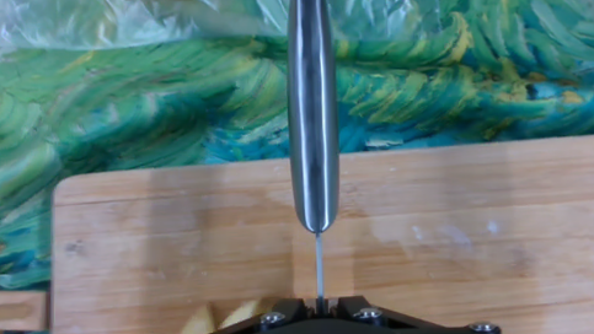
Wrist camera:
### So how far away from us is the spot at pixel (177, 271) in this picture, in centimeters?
Approximately 31.5 cm

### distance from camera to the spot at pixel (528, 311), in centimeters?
Approximately 28.7 cm

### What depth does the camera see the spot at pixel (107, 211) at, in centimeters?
Approximately 32.8 cm

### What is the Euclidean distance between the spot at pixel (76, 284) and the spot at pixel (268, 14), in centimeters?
Approximately 19.9 cm

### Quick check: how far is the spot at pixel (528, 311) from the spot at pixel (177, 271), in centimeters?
Approximately 19.0 cm

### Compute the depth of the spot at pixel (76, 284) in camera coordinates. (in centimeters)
Approximately 32.0 cm

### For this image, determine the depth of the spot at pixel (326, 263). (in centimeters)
Approximately 30.6 cm

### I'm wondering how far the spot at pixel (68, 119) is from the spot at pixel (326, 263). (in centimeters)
Approximately 18.3 cm

